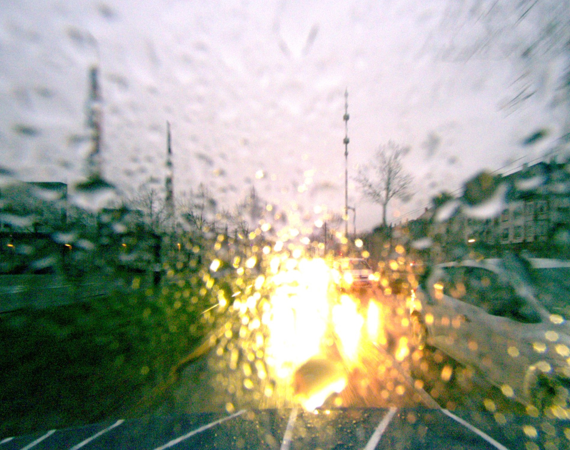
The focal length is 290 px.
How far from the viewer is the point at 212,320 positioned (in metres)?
7.23

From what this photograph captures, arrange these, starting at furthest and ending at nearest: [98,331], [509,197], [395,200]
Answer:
[509,197], [395,200], [98,331]

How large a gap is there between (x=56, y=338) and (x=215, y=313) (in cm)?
353

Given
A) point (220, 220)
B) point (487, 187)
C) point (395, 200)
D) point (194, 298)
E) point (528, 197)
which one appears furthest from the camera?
point (487, 187)

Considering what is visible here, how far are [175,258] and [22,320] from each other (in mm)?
43087

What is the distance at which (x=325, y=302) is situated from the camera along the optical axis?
11033mm

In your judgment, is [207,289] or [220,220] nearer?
[207,289]

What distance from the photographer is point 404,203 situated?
18205 mm

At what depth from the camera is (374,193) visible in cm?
1982

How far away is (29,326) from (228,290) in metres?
7.76

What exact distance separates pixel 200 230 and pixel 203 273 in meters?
8.87

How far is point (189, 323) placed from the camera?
23.0 feet

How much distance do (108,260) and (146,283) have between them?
3517 cm

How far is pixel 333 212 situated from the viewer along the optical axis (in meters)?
45.2

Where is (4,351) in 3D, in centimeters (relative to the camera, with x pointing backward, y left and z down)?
(-507, 492, 222)

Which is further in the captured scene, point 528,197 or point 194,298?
point 528,197

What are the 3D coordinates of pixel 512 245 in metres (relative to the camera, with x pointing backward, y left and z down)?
(-49.09, -39.69, 3.62)

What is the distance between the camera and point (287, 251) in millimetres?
15444

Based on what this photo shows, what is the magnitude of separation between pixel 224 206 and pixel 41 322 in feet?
115

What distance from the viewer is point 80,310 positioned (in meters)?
9.24

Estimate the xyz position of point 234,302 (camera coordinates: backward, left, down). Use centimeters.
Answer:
(-1054, 186, 288)

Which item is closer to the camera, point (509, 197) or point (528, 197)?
point (528, 197)

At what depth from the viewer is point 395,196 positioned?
740 inches
